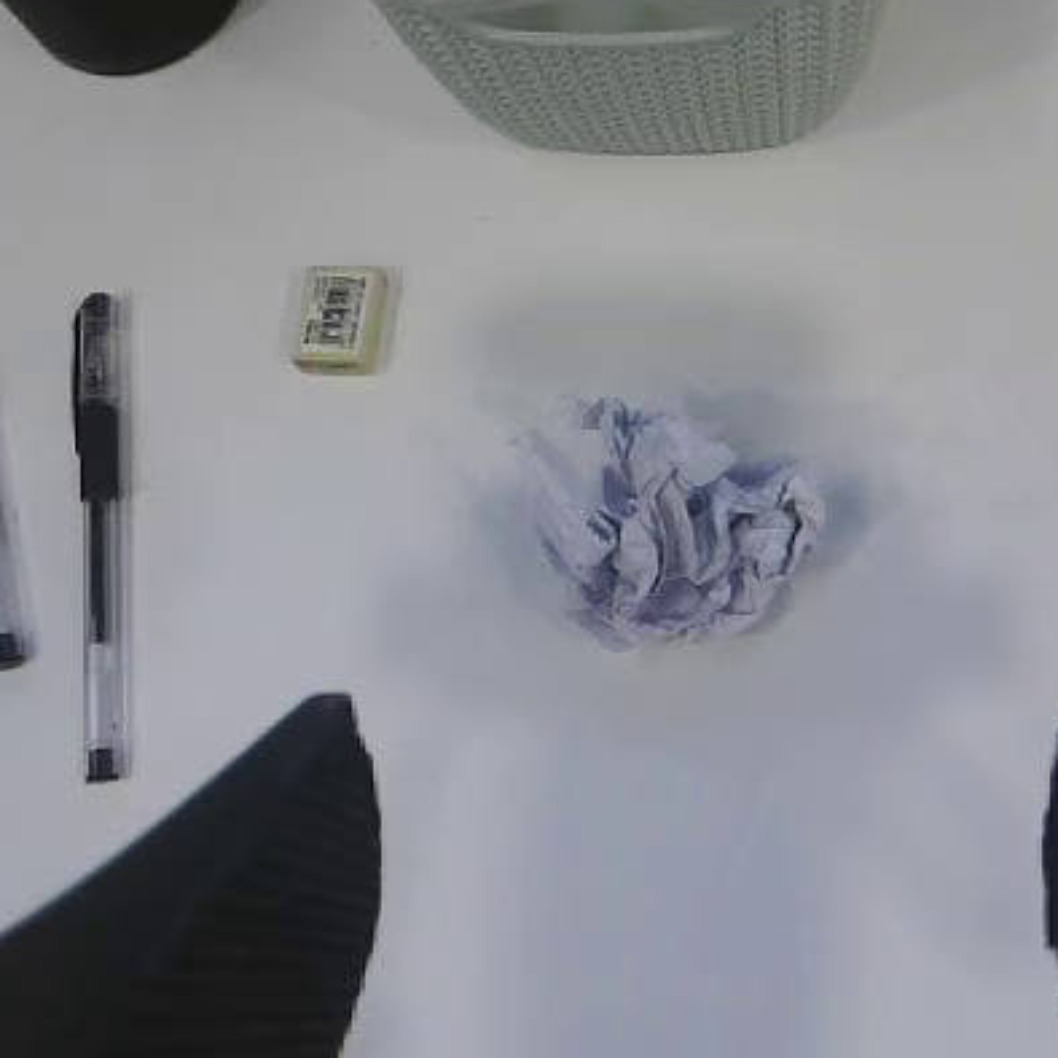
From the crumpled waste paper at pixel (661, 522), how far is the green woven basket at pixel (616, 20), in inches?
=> around 5.0 in
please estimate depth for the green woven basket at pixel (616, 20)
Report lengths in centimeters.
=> around 33.2 cm
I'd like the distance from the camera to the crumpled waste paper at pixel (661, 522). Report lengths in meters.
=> around 0.326 m
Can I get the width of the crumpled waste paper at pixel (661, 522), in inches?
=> around 2.9 in
